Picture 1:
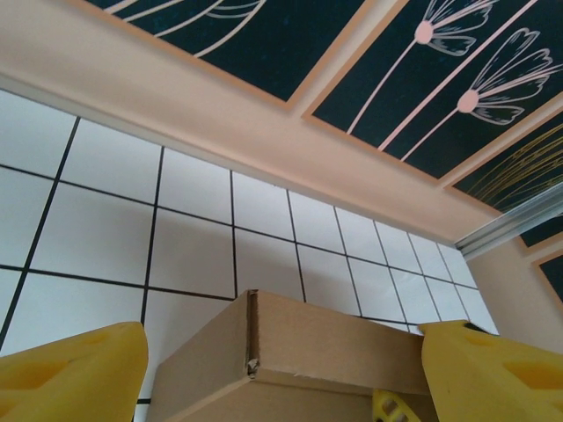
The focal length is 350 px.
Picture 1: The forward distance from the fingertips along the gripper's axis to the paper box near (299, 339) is 82 millimeters.
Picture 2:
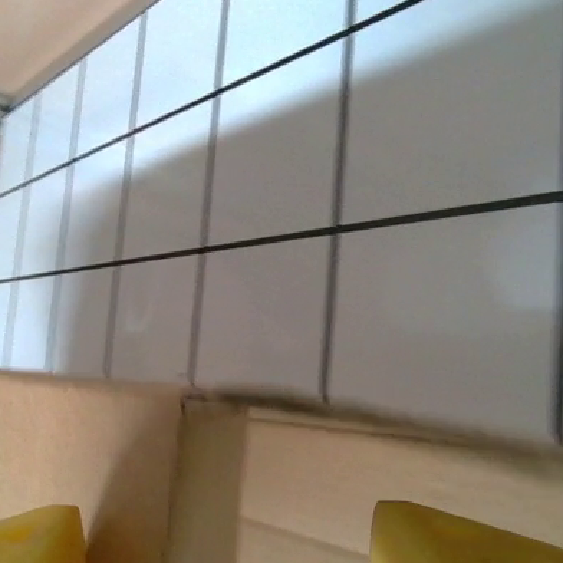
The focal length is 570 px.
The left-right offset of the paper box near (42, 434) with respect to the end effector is 37 millimeters to the left.
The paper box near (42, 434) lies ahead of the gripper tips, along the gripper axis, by 25 millimeters.
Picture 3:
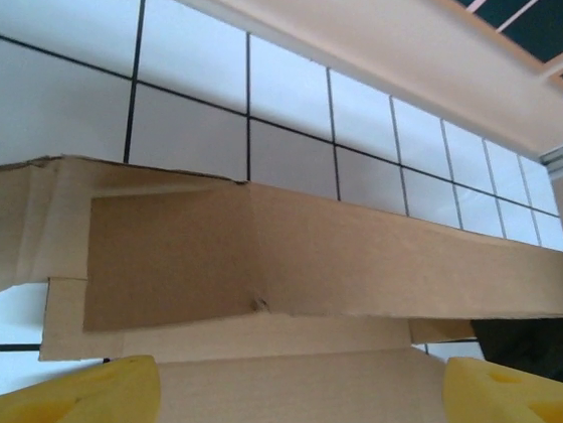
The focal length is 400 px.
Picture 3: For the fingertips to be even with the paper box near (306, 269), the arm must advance 59 millimeters.
